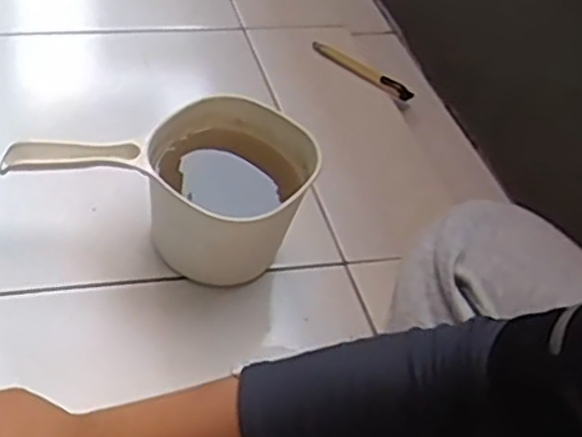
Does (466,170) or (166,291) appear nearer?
(166,291)

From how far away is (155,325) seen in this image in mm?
674

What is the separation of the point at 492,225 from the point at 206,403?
25.1 centimetres

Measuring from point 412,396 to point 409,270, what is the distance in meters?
0.21

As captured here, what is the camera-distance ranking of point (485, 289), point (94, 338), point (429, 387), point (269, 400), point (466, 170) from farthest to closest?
point (466, 170) → point (94, 338) → point (485, 289) → point (269, 400) → point (429, 387)

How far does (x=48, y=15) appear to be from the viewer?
130.7 centimetres

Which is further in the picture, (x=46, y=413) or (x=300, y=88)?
(x=300, y=88)

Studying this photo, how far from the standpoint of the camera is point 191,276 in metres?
0.68

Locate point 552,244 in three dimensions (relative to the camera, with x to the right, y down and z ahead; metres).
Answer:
(0.181, 0.015, 0.562)

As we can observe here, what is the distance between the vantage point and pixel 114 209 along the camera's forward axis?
701mm

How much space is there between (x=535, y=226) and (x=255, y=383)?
26.3 cm

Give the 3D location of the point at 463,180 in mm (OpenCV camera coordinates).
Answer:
(192, -46, 880)

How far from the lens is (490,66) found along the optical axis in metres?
0.83

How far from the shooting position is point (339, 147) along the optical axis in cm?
87.2

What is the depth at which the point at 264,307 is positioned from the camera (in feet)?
2.31

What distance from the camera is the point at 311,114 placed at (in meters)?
0.90

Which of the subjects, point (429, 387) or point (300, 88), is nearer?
point (429, 387)

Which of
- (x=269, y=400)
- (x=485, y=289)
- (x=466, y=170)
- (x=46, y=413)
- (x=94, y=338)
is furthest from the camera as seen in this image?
(x=466, y=170)

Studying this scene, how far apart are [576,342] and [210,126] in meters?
0.43

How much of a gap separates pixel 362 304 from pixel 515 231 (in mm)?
196

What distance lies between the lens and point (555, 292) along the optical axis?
50.4 centimetres

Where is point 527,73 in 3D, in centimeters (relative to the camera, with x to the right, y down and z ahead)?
(24.0, -15.2, 79.5)

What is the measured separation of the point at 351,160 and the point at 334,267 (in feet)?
0.58
